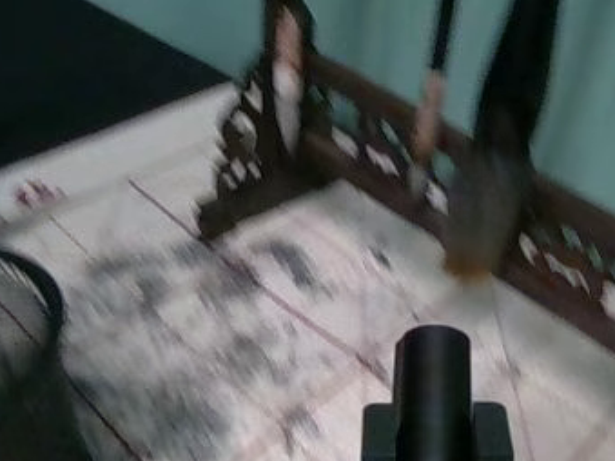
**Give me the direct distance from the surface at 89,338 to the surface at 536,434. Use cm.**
19.6 cm.

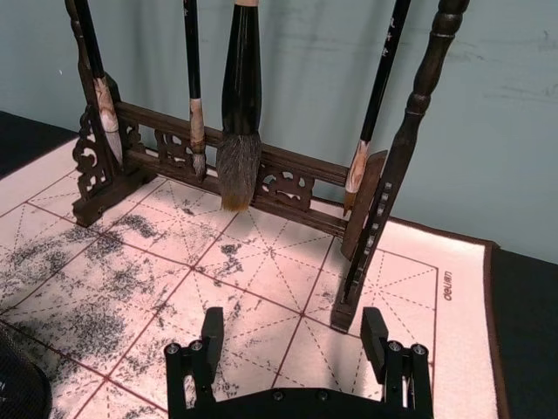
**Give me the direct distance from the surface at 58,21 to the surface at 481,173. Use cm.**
46.9 cm.

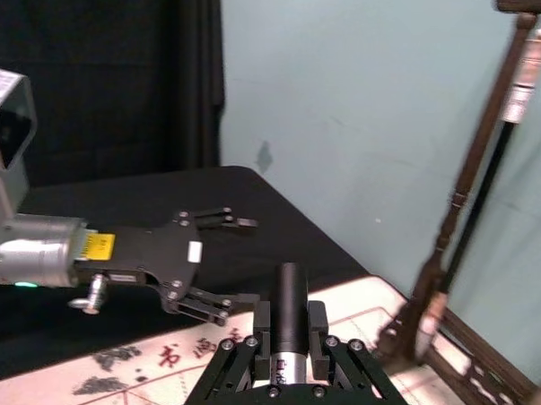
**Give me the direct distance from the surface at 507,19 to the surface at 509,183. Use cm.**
14.9 cm.

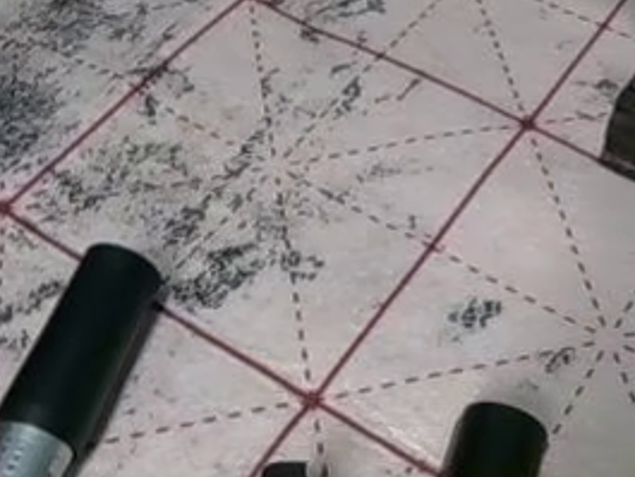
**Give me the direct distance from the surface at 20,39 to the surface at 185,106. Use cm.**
6.2 cm.

